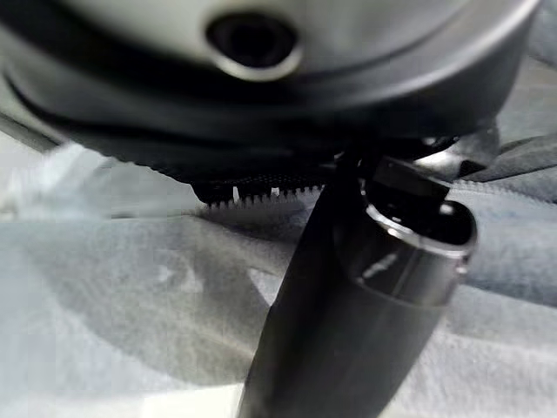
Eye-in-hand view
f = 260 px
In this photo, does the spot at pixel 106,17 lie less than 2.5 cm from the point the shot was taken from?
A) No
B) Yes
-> A
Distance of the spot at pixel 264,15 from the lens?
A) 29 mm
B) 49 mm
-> B
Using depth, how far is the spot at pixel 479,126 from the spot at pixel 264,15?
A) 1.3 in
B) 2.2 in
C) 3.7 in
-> B
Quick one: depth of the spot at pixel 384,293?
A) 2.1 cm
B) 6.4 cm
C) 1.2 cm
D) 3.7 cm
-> B
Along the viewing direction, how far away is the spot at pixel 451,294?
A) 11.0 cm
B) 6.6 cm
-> B
